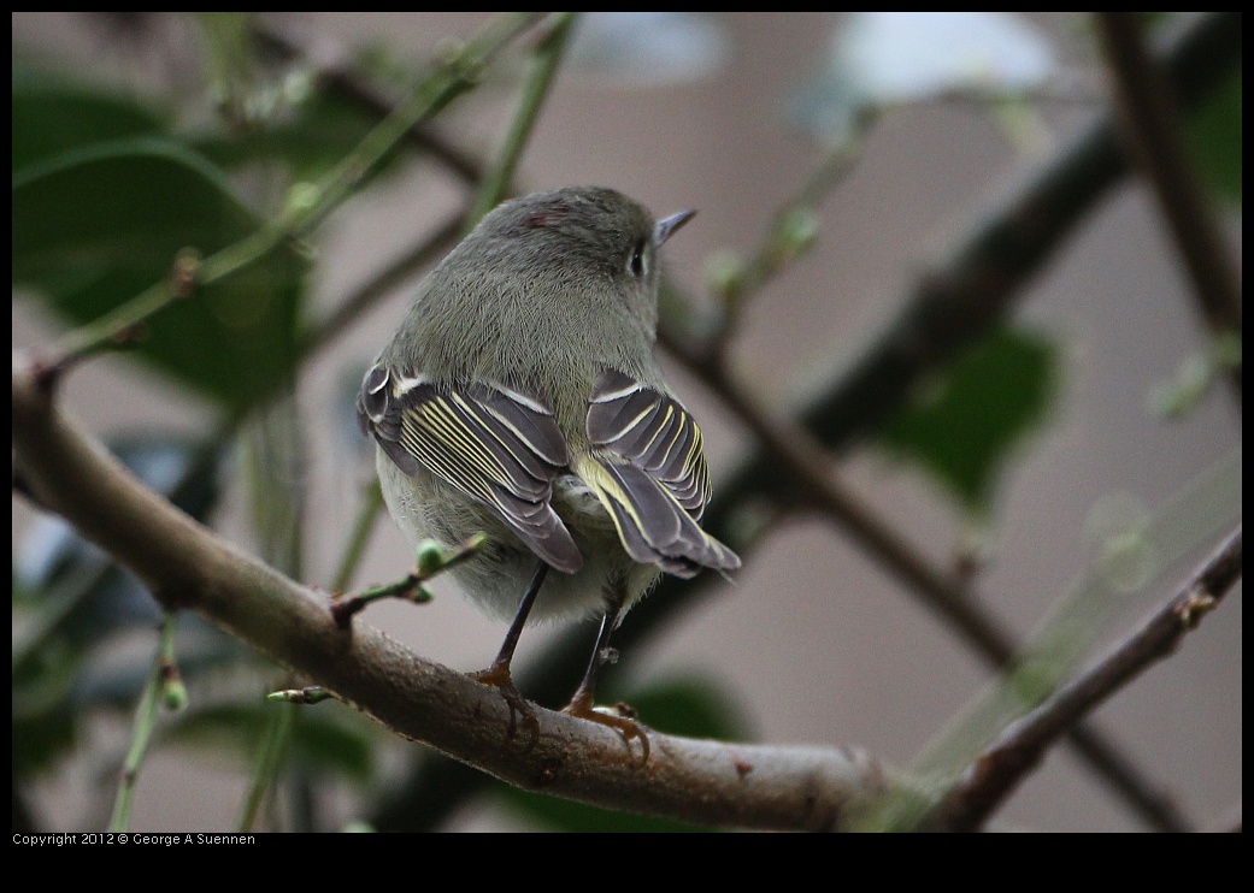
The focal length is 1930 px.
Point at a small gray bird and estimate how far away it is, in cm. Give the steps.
Pixel: (543, 424)
Edge pixels: (523, 197), (573, 714)
Size in the image = sqrt((573 - 523)**2 + (714 - 197)**2) = 519 px
True size ~ 8.8 cm
Distance from the camera = focal length * true size / size in the image = 1930 * 8.8 / 519 = 32.7 cm
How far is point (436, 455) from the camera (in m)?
0.318
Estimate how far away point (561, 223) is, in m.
0.377
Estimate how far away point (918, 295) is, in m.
0.451
